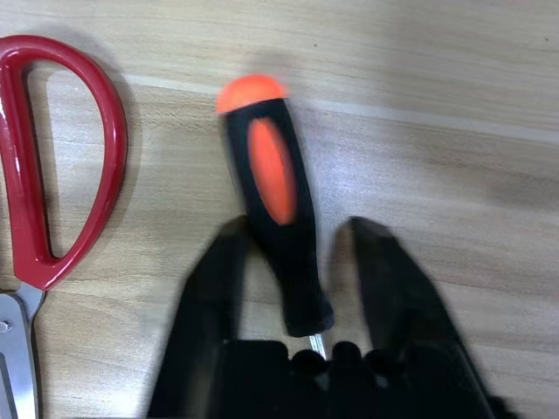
> How wide is the slim screwdriver where the fingers would close on it? In inches, please.
0.8 in.
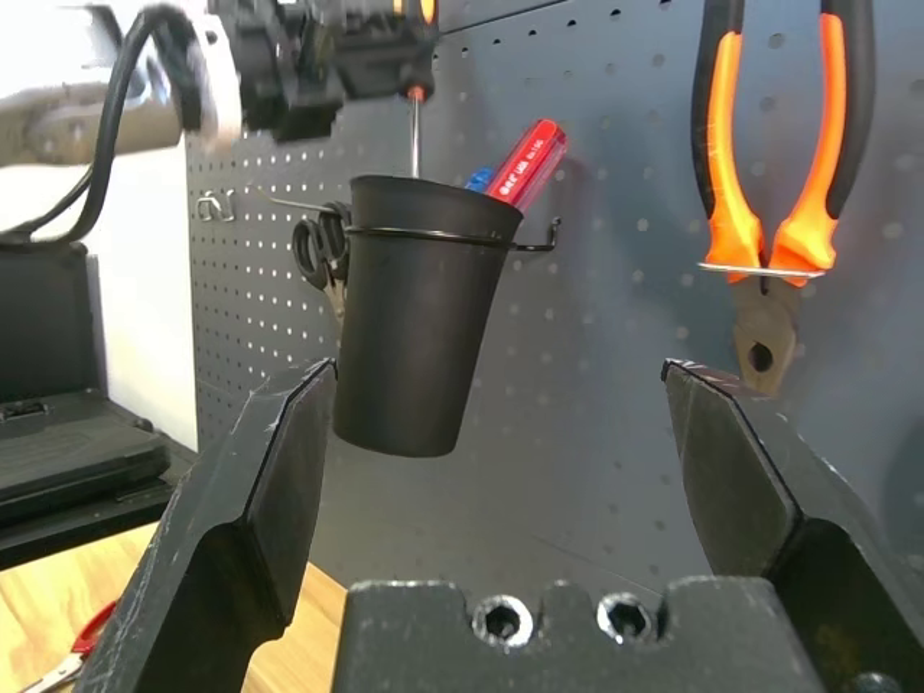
> How wide is the black cup where the fingers would close on it? In inches, please.
2.6 in.
